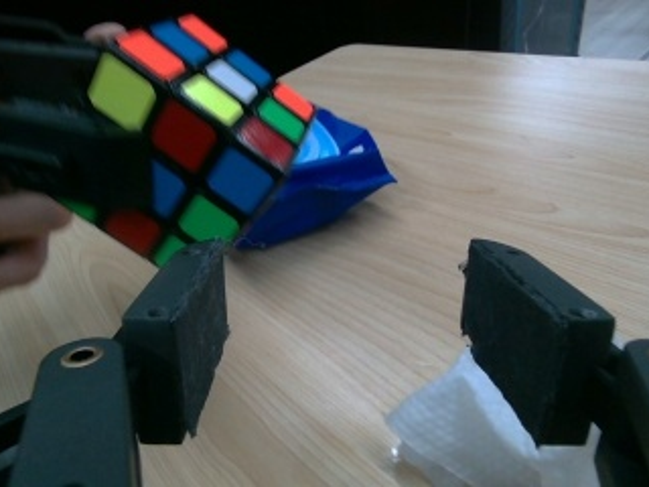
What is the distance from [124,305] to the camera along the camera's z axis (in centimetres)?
29.1

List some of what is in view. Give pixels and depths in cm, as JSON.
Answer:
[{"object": "cube", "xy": [187, 132], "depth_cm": 11.4}, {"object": "crumpled white tissue", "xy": [457, 427], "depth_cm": 17.7}]

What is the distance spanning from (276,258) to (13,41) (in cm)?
18.1

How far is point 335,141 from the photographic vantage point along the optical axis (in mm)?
333

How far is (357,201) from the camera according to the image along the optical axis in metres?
0.30

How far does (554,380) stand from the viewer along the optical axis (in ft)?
0.24

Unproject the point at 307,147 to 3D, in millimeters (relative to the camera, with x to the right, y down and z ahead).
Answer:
(-13, -72, 331)

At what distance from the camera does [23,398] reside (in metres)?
0.24

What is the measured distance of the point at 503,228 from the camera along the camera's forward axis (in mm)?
275

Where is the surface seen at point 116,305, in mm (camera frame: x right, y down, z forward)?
(-141, 42, 293)

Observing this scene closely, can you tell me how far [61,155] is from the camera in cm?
11.1

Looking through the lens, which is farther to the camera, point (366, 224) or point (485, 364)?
point (366, 224)

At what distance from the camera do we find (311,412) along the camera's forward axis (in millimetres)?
204

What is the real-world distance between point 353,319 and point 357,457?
0.08m

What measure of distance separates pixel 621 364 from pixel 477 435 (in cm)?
12.0

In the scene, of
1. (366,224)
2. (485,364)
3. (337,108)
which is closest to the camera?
(485,364)

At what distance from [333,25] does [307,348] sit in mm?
1320
